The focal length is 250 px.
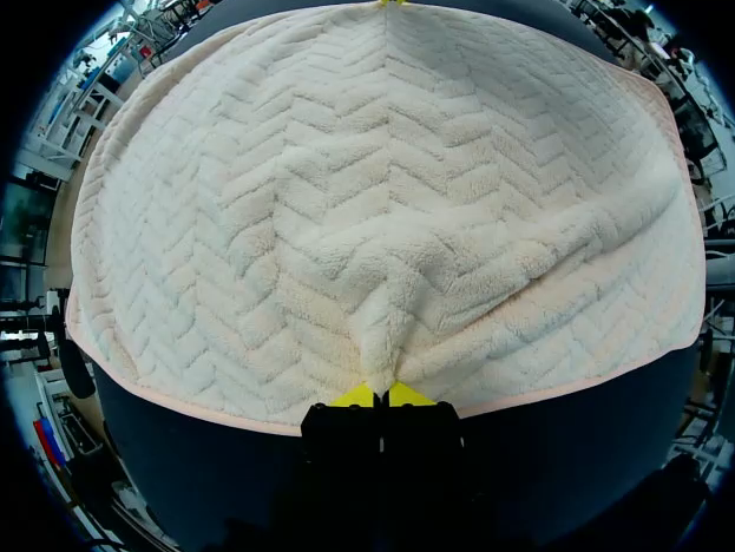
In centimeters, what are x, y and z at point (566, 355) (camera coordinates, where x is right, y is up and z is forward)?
(9.8, -3.9, 9.0)

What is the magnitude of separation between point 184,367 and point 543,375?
0.183 metres

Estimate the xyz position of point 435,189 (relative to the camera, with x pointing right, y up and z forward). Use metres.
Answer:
(0.029, 0.037, 0.100)

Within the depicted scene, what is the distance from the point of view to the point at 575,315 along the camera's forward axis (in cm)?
9.2

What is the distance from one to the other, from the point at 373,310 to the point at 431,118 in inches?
3.80

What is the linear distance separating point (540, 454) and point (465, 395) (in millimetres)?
78

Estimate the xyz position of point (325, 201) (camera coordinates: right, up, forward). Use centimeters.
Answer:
(-1.9, 3.3, 10.5)

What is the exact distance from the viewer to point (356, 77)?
0.356ft

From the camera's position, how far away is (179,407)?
3.92 inches

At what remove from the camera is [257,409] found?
9.7 cm

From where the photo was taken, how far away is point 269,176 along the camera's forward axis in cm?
10.5

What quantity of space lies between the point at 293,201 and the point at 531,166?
0.118 m

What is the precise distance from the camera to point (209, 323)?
103 millimetres

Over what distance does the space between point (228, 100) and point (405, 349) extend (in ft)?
0.585

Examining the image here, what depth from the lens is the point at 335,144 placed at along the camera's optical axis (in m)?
0.107

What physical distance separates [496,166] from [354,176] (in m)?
0.069

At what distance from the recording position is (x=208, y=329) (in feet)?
0.336

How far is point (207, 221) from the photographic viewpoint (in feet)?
0.354
